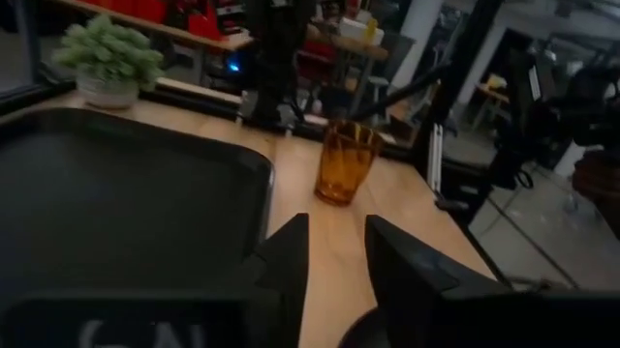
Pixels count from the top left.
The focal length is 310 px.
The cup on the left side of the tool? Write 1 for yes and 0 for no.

0

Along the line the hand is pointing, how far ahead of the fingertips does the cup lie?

32.6 centimeters.

